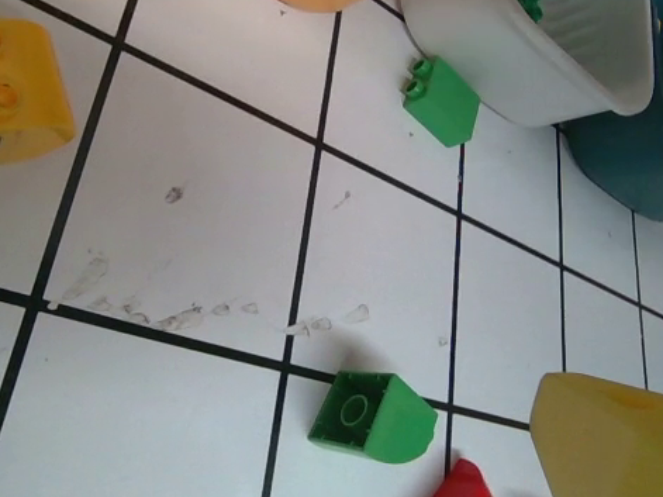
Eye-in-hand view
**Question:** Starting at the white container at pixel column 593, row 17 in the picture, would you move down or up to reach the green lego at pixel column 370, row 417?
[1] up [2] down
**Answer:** [2]

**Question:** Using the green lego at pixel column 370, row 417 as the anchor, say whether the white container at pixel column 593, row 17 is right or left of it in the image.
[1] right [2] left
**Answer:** [1]

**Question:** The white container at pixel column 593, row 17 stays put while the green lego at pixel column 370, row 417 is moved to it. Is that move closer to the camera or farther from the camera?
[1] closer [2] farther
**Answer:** [2]

